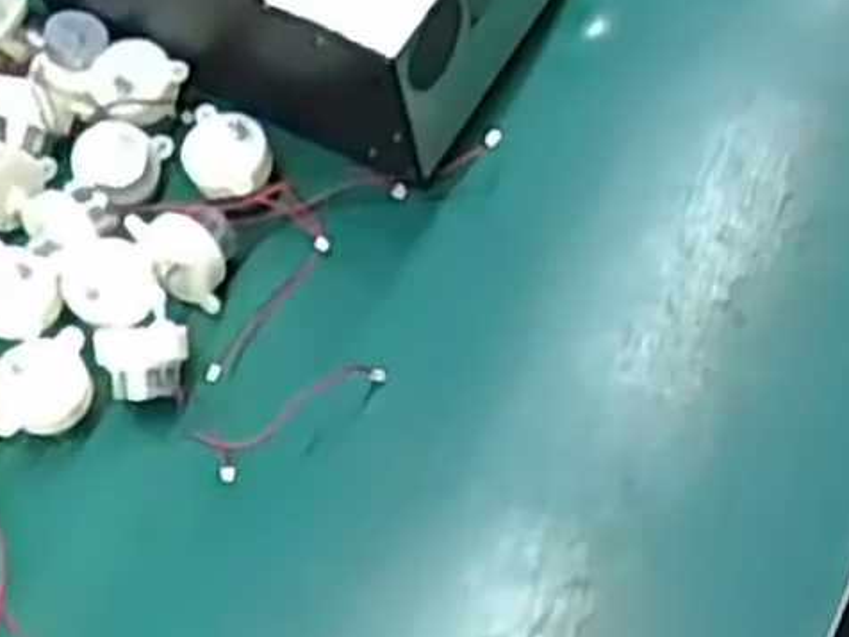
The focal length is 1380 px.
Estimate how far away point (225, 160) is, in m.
0.517
